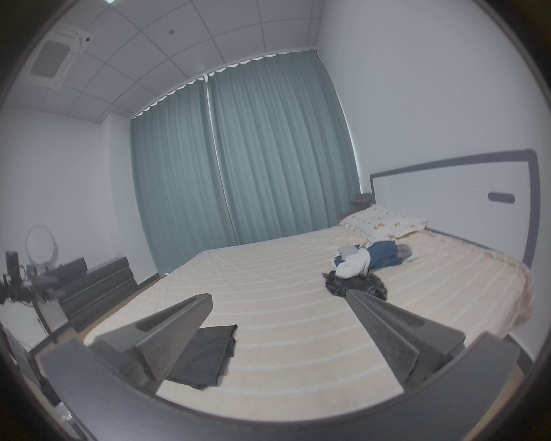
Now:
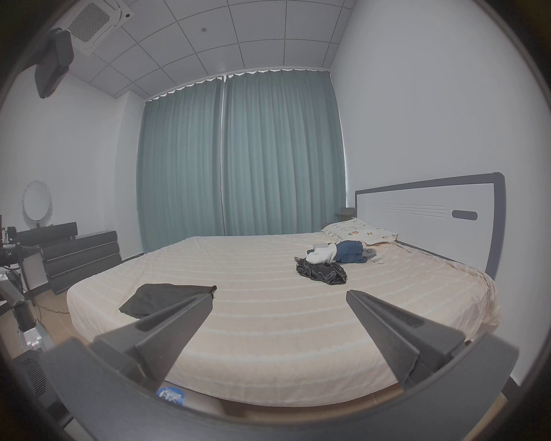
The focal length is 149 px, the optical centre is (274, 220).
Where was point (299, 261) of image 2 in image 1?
[328, 276]
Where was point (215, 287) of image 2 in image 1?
[236, 326]
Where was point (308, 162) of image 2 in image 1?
[312, 151]
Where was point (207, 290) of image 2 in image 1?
[227, 332]
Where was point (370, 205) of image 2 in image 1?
[389, 189]
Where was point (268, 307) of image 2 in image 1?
[303, 350]
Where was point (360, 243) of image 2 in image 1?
[392, 242]
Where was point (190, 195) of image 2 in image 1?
[194, 208]
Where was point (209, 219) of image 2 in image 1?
[218, 229]
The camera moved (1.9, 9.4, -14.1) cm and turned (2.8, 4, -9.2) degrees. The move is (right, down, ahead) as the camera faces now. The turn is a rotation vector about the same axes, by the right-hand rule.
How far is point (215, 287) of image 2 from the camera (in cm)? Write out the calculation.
In image 1: (236, 326)
Lens distortion: too large to triangulate
Estimated depth ≈ 56.9 cm
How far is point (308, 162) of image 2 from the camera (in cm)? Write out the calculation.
In image 1: (312, 151)
Lens distortion: small
Corrected for the turn = (312, 151) rotated by (-2.8, -4, 9.2) degrees = (310, 167)
Disparity in y = 167 − 162 = 5 px, too small to triangulate
Estimated depth ≈ 188.8 cm
